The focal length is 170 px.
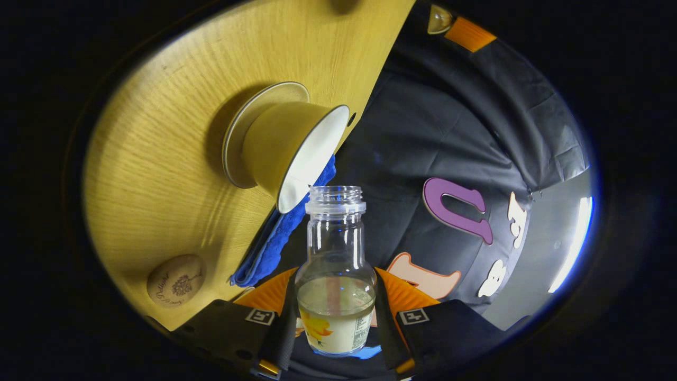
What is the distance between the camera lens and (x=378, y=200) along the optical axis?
0.558 metres

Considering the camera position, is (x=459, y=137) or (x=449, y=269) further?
(x=459, y=137)

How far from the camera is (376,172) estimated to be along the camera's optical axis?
0.593 metres

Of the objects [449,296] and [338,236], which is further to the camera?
[449,296]

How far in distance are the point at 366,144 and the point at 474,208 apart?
495 mm

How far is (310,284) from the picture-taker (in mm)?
103

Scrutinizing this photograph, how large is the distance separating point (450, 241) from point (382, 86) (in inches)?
28.86

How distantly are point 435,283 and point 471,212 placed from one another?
0.327 meters

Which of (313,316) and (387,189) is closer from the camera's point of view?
(313,316)

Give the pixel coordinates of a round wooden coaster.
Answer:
(176,280)

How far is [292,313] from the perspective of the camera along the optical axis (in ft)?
0.255

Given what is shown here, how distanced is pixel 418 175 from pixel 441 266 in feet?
1.333

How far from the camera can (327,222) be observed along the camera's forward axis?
0.356 feet

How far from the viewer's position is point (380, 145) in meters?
0.590

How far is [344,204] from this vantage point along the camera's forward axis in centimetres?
10.8

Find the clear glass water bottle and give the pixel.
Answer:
(335, 275)

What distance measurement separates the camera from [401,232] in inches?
20.98

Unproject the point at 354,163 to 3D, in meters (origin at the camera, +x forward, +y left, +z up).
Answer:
(0.608, -0.055, 0.131)

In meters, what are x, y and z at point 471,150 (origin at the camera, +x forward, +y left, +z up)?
(0.620, -0.650, 0.249)
